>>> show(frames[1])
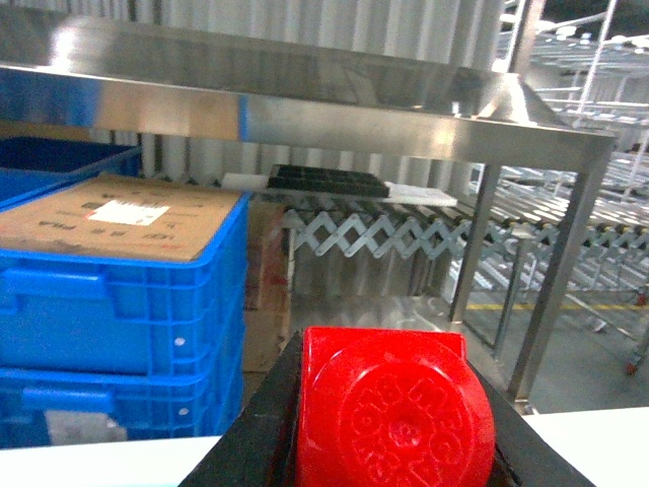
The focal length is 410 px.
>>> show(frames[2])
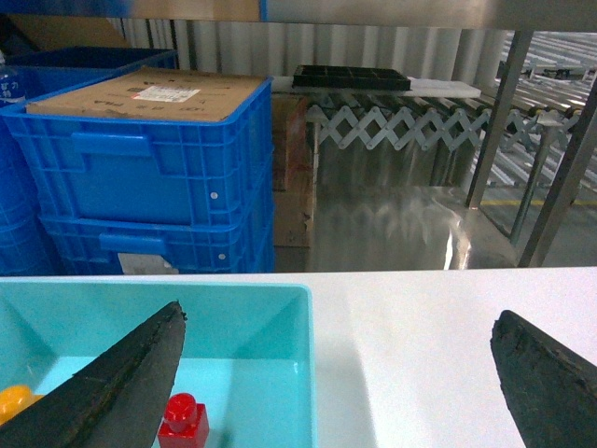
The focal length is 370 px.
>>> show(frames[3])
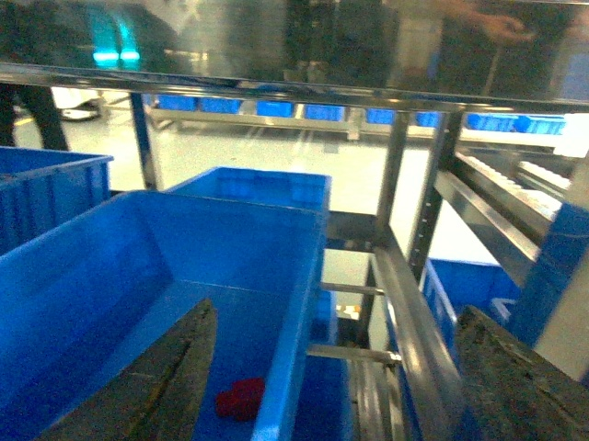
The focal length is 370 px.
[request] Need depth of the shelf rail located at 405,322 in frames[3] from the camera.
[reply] 64.4 cm
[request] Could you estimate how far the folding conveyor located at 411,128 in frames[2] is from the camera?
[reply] 141.3 cm
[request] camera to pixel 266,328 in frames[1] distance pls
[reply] 97.8 cm
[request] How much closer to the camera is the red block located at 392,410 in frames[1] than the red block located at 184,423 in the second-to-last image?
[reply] 23.0 cm
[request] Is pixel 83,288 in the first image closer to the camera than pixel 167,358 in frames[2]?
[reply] No
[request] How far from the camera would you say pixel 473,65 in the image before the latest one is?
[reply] 188.9 cm
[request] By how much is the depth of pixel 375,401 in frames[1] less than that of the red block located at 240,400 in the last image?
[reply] 33.6 cm
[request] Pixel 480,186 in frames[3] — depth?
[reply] 72.9 cm
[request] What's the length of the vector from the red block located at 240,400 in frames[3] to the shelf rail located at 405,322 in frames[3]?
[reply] 35.0 cm
